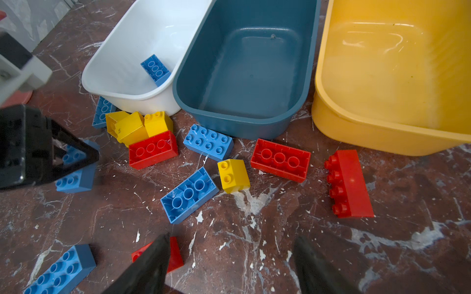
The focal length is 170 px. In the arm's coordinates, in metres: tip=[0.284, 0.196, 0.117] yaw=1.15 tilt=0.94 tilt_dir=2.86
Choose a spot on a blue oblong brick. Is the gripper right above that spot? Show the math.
Blue oblong brick: pixel (208, 142)
Spot straight below the gripper: (247, 240)
Error right in the image: about -0.048 m
Error up in the image: about 0.110 m
Image right, in the arm's axes = (cos(yaw), sin(yaw)) = (cos(1.15), sin(1.15)) = (0.408, 0.913)
Image up, in the arm's axes = (-sin(yaw), cos(yaw)) = (-0.913, 0.408)
Move = error right * image right + error up * image up = -0.048 * (0.408, 0.913) + 0.110 * (-0.913, 0.408) = (-0.120, 0.001) m
New position = tip + move = (0.284, 0.196) + (-0.120, 0.001) = (0.164, 0.197) m
Length of the move = sqrt((-0.120)^2 + 0.001^2) = 0.120 m
Lined up (within 0.02 m)? 0.120 >= 0.02, so no
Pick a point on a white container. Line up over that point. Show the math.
White container: pixel (122, 50)
Spot straight below the gripper: (247, 240)
Error right in the image: about -0.212 m
Error up in the image: about 0.284 m
Image right, in the arm's axes = (cos(yaw), sin(yaw)) = (cos(1.15), sin(1.15)) = (0.408, 0.913)
Image up, in the arm's axes = (-sin(yaw), cos(yaw)) = (-0.913, 0.408)
Move = error right * image right + error up * image up = -0.212 * (0.408, 0.913) + 0.284 * (-0.913, 0.408) = (-0.346, -0.078) m
New position = tip + move = (0.284, 0.196) + (-0.346, -0.078) = (-0.062, 0.118) m
Length of the move = sqrt((-0.346)^2 + (-0.078)^2) = 0.355 m
Lined up to begin with (within 0.02 m)? 0.355 >= 0.02, so no
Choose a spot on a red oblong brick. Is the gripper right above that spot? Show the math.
Red oblong brick: pixel (152, 150)
Spot straight below the gripper: (247, 240)
Error right in the image: about -0.126 m
Error up in the image: about 0.103 m
Image right, in the arm's axes = (cos(yaw), sin(yaw)) = (cos(1.15), sin(1.15)) = (0.408, 0.913)
Image up, in the arm's axes = (-sin(yaw), cos(yaw)) = (-0.913, 0.408)
Move = error right * image right + error up * image up = -0.126 * (0.408, 0.913) + 0.103 * (-0.913, 0.408) = (-0.145, -0.073) m
New position = tip + move = (0.284, 0.196) + (-0.145, -0.073) = (0.139, 0.123) m
Length of the move = sqrt((-0.145)^2 + (-0.073)^2) = 0.162 m
Lined up (within 0.02 m)? 0.162 >= 0.02, so no
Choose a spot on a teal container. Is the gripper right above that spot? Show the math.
Teal container: pixel (254, 76)
Spot straight below the gripper: (247, 240)
Error right in the image: about 0.021 m
Error up in the image: about 0.229 m
Image right, in the arm's axes = (cos(yaw), sin(yaw)) = (cos(1.15), sin(1.15)) = (0.408, 0.913)
Image up, in the arm's axes = (-sin(yaw), cos(yaw)) = (-0.913, 0.408)
Move = error right * image right + error up * image up = 0.021 * (0.408, 0.913) + 0.229 * (-0.913, 0.408) = (-0.201, 0.113) m
New position = tip + move = (0.284, 0.196) + (-0.201, 0.113) = (0.083, 0.309) m
Length of the move = sqrt((-0.201)^2 + 0.113^2) = 0.231 m
Lined up (within 0.02 m)? 0.231 >= 0.02, so no
